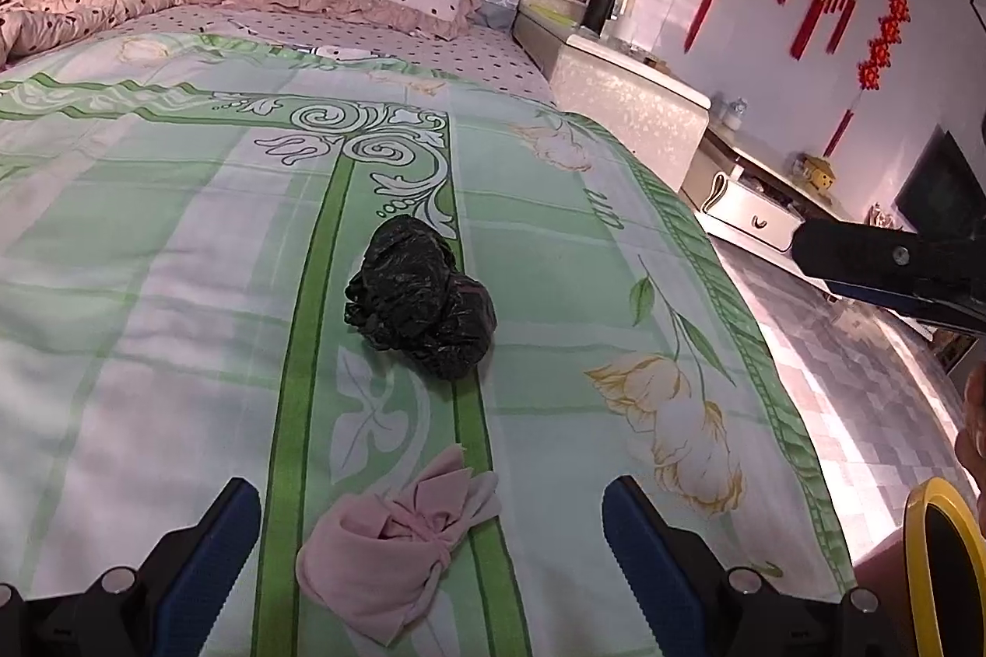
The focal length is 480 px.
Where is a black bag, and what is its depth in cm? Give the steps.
Location: (422, 305)
Edge pixels: (361, 266), (493, 334)
Size in pixels = sqrt((493 - 361)**2 + (334 - 266)**2) = 148 px
Physical size ~ 7.2 cm
Depth = focal length * physical size / size in pixels = 480 * 7.2 / 148 = 23.4 cm
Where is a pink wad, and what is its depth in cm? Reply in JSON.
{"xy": [399, 560], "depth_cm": 14.0}
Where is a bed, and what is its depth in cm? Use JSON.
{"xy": [41, 352], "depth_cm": 18.7}
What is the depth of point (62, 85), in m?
0.382
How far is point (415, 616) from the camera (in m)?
0.143
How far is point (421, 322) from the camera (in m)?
0.217
